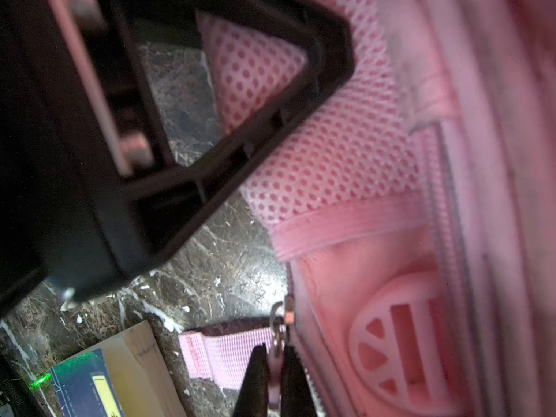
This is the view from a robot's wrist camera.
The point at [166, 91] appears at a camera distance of 6 in.
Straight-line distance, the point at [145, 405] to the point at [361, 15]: 8 in.
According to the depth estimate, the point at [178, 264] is 6 in from the camera.
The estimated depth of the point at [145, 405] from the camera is 6 in.
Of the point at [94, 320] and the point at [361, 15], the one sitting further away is the point at [94, 320].
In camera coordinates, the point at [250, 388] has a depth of 3 in.
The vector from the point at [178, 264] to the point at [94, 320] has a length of 4 in.
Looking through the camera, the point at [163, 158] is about 2 in away.
